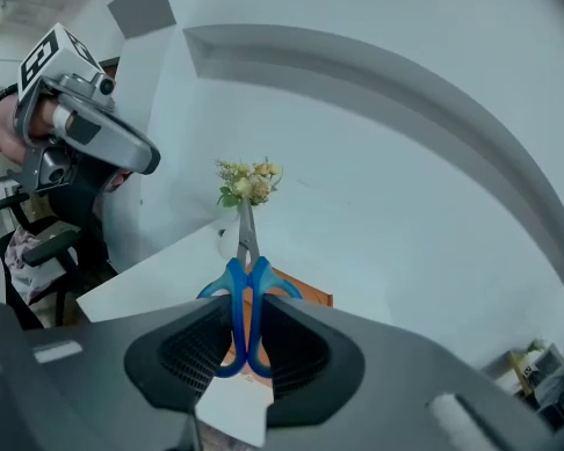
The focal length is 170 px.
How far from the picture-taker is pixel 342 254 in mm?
681

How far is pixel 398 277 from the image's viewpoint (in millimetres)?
660

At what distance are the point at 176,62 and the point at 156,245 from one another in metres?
0.885

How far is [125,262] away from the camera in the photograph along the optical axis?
79.3 cm

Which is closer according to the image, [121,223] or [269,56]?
[269,56]

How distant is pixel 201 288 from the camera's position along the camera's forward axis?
0.408 metres

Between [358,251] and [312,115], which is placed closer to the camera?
[312,115]

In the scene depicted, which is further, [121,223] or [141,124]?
[121,223]

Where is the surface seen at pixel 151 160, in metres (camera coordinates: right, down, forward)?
(-0.098, -0.049, 0.105)

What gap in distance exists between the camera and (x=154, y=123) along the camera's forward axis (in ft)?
1.617

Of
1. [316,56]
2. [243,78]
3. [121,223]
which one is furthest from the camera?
[121,223]

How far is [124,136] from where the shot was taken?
0.277 feet

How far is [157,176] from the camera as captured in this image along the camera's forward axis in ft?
2.063

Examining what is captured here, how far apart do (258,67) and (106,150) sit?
679mm

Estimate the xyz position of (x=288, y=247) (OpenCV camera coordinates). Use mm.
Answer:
(27, 91, 723)

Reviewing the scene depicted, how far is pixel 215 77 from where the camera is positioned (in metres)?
0.540

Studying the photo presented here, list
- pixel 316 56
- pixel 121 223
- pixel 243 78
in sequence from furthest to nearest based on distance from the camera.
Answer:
1. pixel 121 223
2. pixel 243 78
3. pixel 316 56

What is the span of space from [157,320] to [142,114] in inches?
30.63

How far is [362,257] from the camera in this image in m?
0.667

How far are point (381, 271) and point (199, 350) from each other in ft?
2.455

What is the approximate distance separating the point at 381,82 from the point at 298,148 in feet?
1.196

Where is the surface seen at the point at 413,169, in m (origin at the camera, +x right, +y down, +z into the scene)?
(0.451, -0.177, 0.522)

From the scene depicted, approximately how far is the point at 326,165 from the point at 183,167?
0.631 meters
